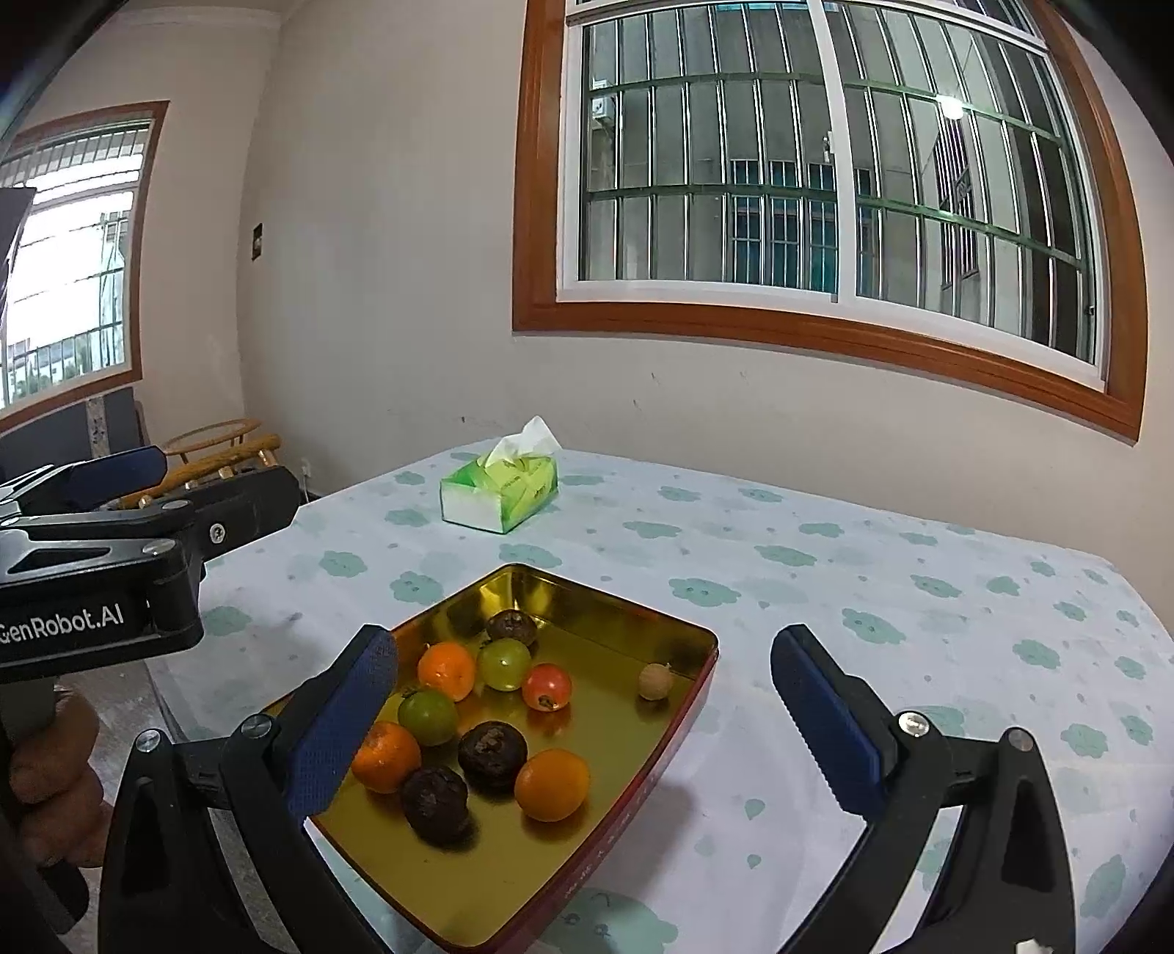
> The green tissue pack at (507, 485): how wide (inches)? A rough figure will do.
roughly 4 inches
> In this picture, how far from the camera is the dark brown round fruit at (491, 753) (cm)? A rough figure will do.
That's 21 centimeters.
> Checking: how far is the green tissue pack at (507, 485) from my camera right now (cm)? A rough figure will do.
About 51 centimeters from the camera.
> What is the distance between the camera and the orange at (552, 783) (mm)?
Roughly 186 millimeters from the viewpoint.
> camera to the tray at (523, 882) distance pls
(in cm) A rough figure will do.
It's 16 centimeters away.
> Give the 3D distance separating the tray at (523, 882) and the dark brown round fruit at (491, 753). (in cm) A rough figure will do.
They're about 7 centimeters apart.
